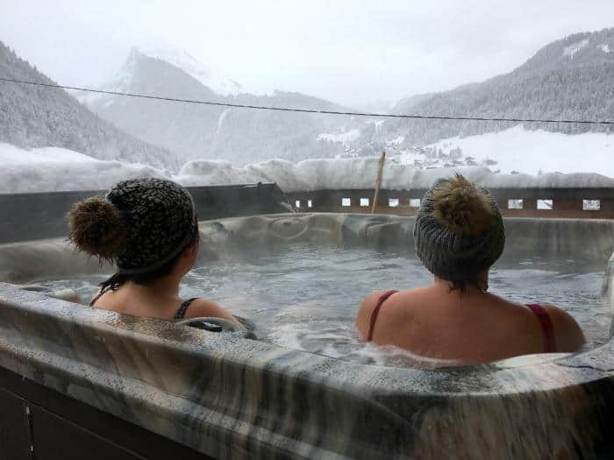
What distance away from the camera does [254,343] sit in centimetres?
65

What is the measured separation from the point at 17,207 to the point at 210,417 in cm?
279

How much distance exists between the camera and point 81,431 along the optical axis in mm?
830

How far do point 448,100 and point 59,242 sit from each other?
9919 mm

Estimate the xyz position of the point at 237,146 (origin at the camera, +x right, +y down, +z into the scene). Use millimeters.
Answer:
(-2285, -2730, 15938)

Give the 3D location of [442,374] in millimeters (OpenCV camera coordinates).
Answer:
(146, 156, 523)

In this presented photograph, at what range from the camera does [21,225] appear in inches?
114

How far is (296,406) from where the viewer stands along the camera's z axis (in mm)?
560

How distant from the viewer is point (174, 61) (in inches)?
754

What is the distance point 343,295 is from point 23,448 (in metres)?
1.51

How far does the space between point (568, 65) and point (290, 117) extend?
788 centimetres

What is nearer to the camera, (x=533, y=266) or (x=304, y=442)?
(x=304, y=442)

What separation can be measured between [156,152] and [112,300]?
11578 millimetres

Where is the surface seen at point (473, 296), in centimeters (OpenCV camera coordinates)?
(33, 13, 97)

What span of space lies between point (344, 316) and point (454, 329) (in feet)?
3.06

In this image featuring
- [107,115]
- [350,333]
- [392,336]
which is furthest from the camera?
[107,115]

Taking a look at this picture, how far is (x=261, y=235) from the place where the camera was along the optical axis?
3.62 metres

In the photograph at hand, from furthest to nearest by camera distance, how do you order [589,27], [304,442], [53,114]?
1. [53,114]
2. [589,27]
3. [304,442]

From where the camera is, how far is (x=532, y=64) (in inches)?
423

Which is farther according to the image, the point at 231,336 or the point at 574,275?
the point at 574,275

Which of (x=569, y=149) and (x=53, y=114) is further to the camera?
(x=53, y=114)

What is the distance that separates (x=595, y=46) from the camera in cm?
878

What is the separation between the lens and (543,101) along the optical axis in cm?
899
